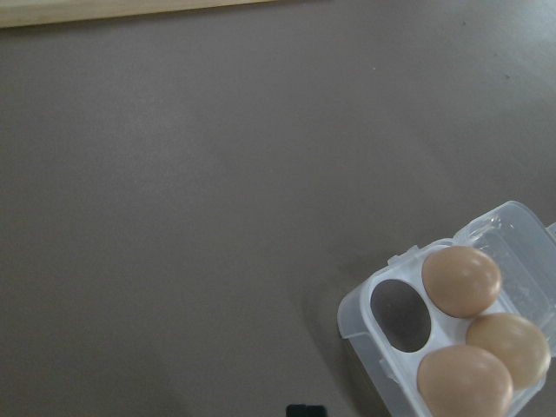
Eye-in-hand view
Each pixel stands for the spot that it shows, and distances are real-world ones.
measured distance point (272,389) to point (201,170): 14.0cm
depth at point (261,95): 32.1cm
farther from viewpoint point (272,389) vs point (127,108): point (127,108)
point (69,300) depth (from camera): 20.1cm
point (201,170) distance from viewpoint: 26.6cm
